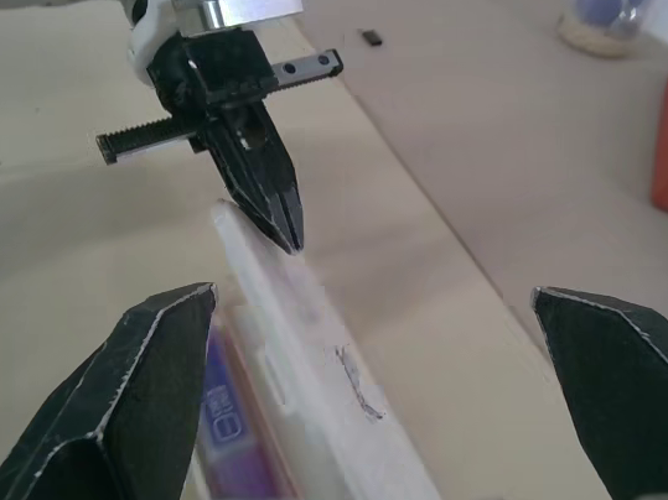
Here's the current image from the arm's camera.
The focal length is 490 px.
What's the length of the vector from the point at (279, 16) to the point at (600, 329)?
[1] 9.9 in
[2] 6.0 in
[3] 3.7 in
[2]
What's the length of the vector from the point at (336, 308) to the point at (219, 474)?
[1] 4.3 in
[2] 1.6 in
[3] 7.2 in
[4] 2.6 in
[1]
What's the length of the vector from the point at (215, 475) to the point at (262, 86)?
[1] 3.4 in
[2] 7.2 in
[2]
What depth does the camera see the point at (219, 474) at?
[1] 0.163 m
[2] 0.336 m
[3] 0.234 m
[3]
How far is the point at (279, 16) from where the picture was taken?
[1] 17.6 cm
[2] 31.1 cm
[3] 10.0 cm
[1]
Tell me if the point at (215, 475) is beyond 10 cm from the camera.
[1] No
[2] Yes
[2]
